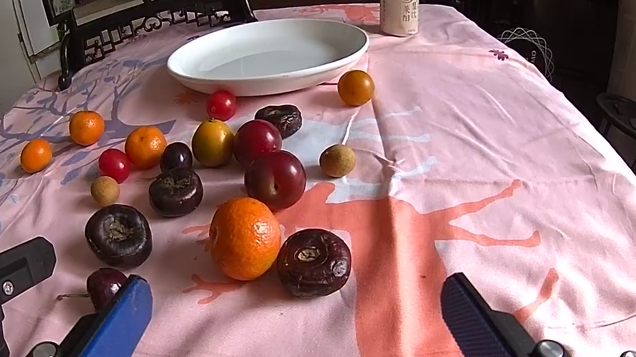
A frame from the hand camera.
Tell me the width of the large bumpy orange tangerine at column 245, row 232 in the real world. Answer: 0.038 metres.
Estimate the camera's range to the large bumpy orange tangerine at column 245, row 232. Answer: 0.174 metres.
